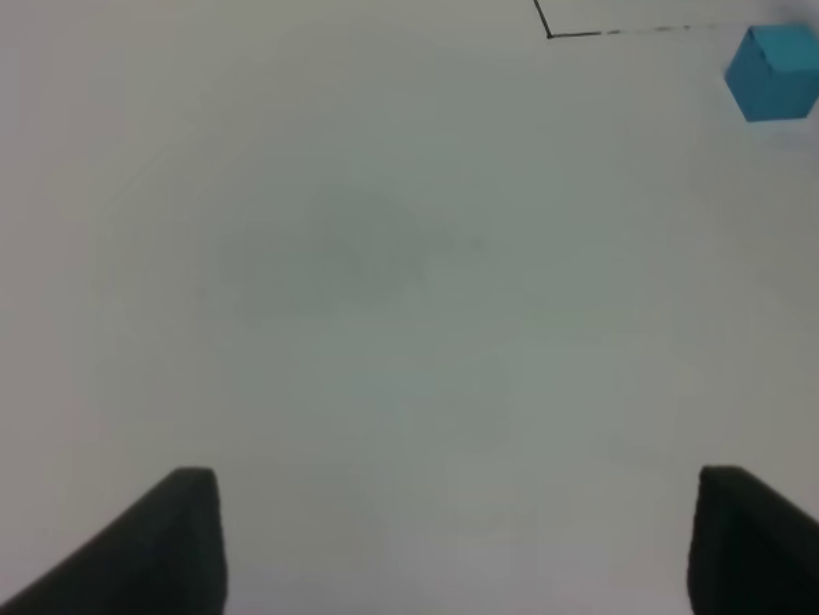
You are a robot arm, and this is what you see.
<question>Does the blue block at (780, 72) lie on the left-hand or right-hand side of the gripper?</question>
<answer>right</answer>
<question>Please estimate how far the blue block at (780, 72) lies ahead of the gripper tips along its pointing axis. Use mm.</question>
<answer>345 mm</answer>
